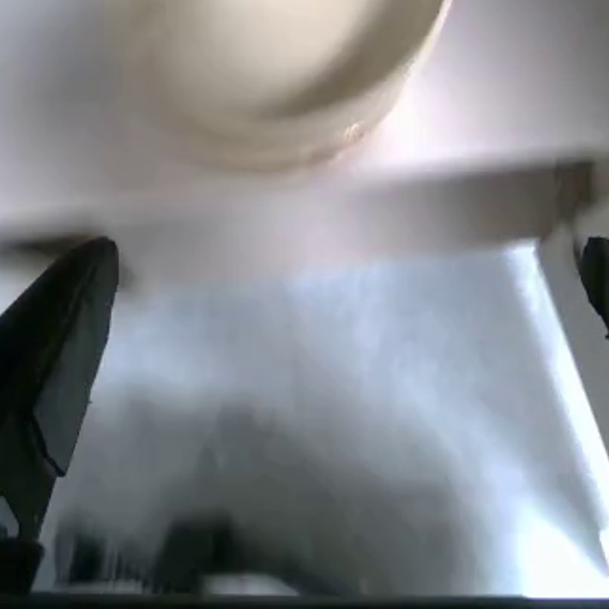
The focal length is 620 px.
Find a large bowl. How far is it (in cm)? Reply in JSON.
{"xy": [279, 21], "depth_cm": 30.3}
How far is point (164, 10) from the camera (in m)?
0.30
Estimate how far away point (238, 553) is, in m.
0.68
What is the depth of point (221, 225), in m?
0.61
